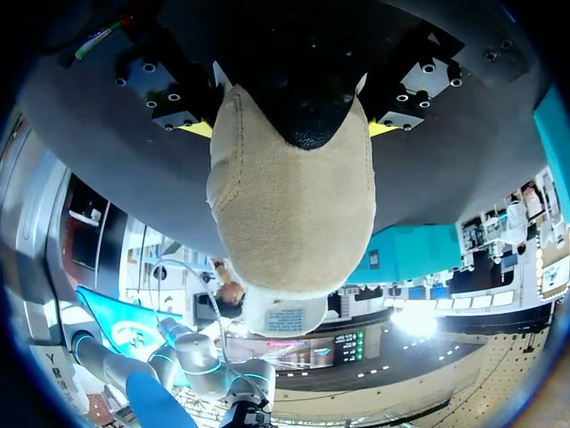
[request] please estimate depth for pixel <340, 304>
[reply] 224.0 inches
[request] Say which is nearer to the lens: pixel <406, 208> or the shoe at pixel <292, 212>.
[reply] The shoe at pixel <292, 212>
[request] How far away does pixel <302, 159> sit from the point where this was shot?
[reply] 2.6 inches
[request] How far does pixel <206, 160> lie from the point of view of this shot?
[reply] 7.2 inches
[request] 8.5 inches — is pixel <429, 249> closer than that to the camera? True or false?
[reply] False
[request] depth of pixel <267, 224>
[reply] 2.5 inches
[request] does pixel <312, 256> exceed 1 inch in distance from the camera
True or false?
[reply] True
